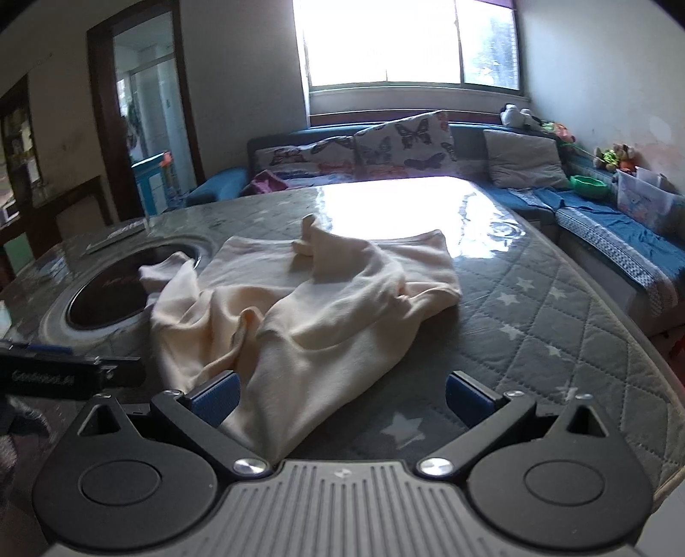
Operator: Which has the larger depth value, the sofa seen at x=222, y=184 or the cream garment seen at x=308, y=308?
Robot: The sofa is further away.
Operator: Which is closer to where the photo was taken from, the spot at pixel x=158, y=174 or the spot at pixel x=463, y=57?
Robot: Should be the spot at pixel x=463, y=57.
Operator: How much farther off is the spot at pixel x=139, y=120 than the spot at pixel x=503, y=428? Measure in feet. Round it.
Robot: Around 10 ft deeper.
Operator: what's the real distance the sofa seen at x=222, y=184 to the cream garment seen at x=308, y=308
Measure in feet. Round it.
Robot: Roughly 5 ft.
Operator: Measure the straight-line distance from the spot at pixel x=158, y=174 to the spot at pixel x=323, y=424. Measure in feet. Round it.
Robot: They're about 12 ft apart.
Operator: How much extra depth does the spot at pixel x=260, y=130 have over the spot at pixel x=323, y=424? Measure in feet. Round it.
Robot: 6 ft, approximately.
